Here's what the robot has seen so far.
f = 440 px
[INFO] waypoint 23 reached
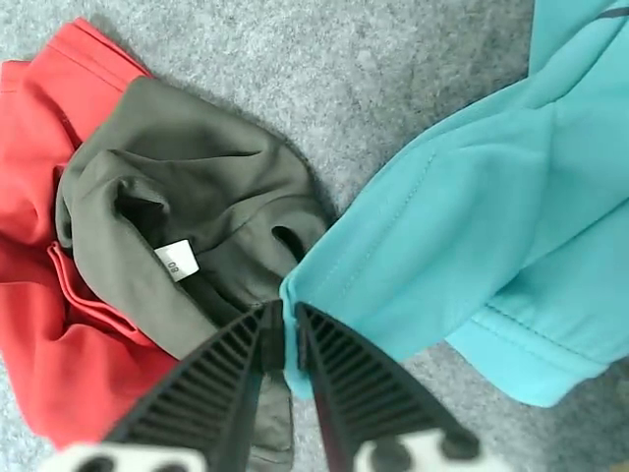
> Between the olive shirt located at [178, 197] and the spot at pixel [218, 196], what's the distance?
2.0 centimetres
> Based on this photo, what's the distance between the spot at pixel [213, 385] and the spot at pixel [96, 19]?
25.9 centimetres
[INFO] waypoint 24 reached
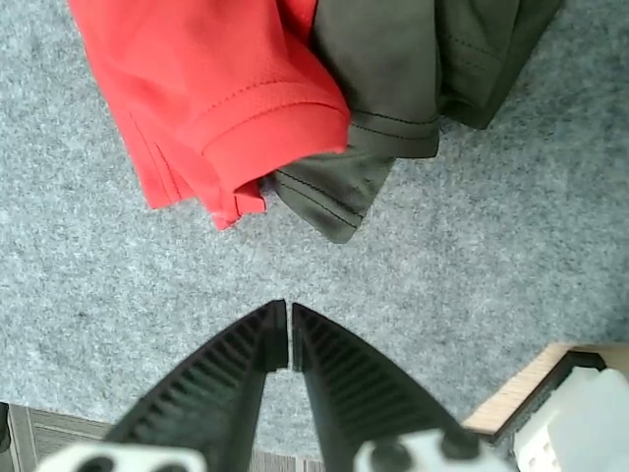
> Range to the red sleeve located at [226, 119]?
14.3 centimetres
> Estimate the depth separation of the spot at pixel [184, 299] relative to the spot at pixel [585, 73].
7.8 centimetres
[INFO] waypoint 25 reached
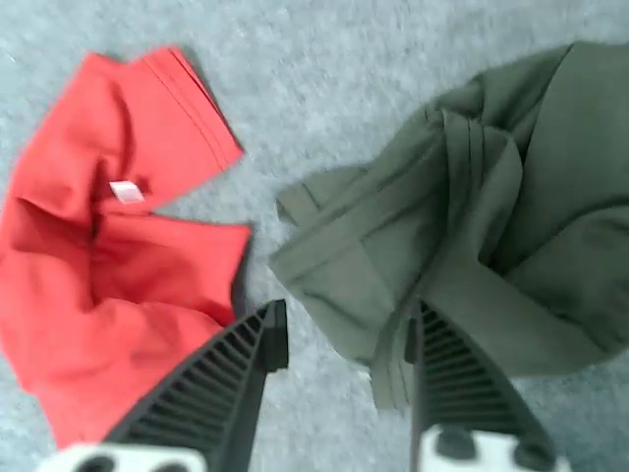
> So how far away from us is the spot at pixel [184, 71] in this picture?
29.1 centimetres
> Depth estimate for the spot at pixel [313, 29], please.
28.9 centimetres
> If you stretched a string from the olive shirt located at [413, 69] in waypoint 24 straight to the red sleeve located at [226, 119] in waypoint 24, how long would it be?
6.5 centimetres
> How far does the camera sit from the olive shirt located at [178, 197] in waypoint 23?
20.3 centimetres
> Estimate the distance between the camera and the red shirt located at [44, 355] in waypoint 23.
19.4 centimetres
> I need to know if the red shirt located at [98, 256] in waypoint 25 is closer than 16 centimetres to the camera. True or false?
false
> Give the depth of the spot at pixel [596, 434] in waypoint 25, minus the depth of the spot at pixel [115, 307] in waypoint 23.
3.8 centimetres
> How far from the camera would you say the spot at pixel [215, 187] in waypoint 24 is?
21.3 centimetres
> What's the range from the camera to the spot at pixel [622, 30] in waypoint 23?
15.6 centimetres
